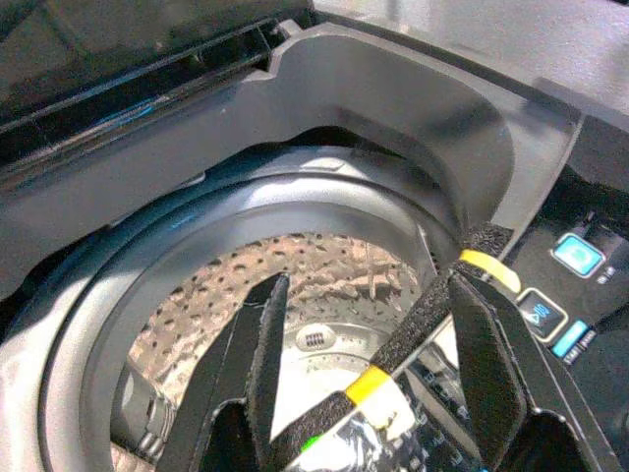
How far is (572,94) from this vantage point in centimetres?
24.8

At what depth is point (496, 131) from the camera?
25.4cm

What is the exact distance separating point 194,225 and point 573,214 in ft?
1.18

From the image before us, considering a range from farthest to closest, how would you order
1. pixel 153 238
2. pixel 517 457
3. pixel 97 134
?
pixel 153 238
pixel 97 134
pixel 517 457

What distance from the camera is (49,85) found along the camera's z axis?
278 mm

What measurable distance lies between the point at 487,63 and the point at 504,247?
158mm

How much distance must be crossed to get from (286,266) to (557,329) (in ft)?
1.32

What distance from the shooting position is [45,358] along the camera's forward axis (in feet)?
1.11

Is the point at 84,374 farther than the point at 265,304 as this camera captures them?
Yes

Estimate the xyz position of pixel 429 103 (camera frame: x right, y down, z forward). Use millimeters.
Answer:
(85, -100, 303)

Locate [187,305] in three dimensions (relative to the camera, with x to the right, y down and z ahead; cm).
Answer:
(-16.1, 8.6, 49.2)

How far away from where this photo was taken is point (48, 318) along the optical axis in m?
0.35

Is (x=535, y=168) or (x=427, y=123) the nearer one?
(x=535, y=168)

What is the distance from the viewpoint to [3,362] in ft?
1.07

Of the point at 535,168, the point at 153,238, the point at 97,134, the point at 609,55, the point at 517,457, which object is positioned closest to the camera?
the point at 517,457

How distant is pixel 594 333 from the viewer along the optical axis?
0.538 ft

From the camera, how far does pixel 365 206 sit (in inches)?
17.43

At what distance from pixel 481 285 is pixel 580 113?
0.656ft

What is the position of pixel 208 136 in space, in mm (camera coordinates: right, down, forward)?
(-98, -88, 357)

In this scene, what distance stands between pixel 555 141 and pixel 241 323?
0.23 m

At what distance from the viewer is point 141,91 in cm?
31.5

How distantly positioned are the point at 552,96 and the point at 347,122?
7.26 inches

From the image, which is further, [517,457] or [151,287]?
[151,287]
